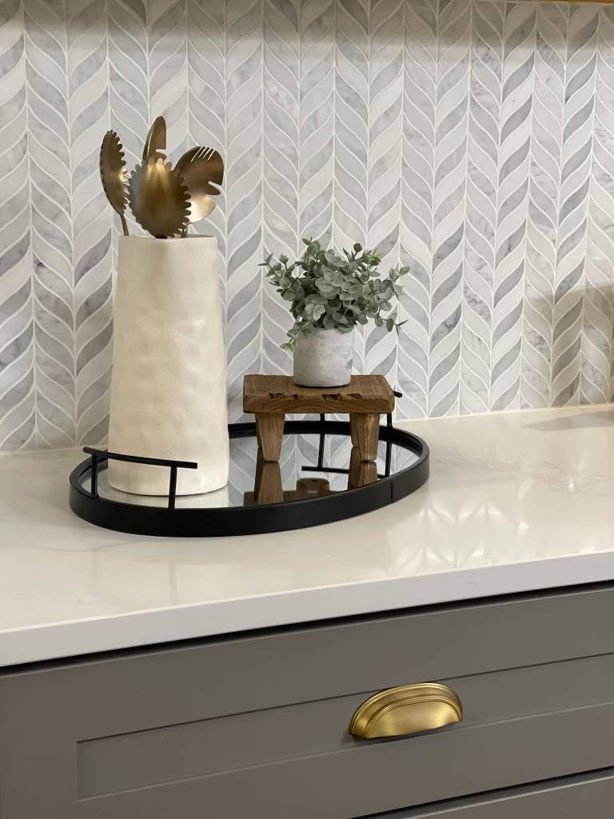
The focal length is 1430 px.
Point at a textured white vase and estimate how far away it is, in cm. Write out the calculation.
Location: (168, 366)
Edges: (165, 493), (168, 241)
Size in the image = sqrt((168 - 165)**2 + (493 - 241)**2) = 252 px
Real size ~ 24.9 cm
Distance from the camera = focal length * real size / size in the image = 1430 * 24.9 / 252 = 141.3 cm
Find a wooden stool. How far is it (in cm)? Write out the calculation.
Location: (316, 401)
Edges: (243, 406), (394, 408)
Size in the image = sqrt((394 - 243)**2 + (408 - 406)**2) = 151 px
Real size ~ 16.1 cm
Distance from the camera = focal length * real size / size in the image = 1430 * 16.1 / 151 = 152.5 cm
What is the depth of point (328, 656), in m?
1.226
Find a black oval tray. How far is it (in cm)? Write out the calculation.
Location: (251, 510)
Edges: (74, 510), (428, 471)
Size in the image = sqrt((428 - 74)**2 + (510 - 471)**2) = 356 px
Real size ~ 33.9 cm
Distance from the camera = focal length * real size / size in the image = 1430 * 33.9 / 356 = 136.2 cm
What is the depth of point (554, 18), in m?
1.743
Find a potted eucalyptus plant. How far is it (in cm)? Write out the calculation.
Location: (332, 306)
Edges: (310, 385), (356, 244)
Size in the image = sqrt((356 - 310)**2 + (385 - 244)**2) = 148 px
Real size ~ 16.0 cm
Distance from the camera = focal length * real size / size in the image = 1430 * 16.0 / 148 = 154.6 cm
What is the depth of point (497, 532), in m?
1.352
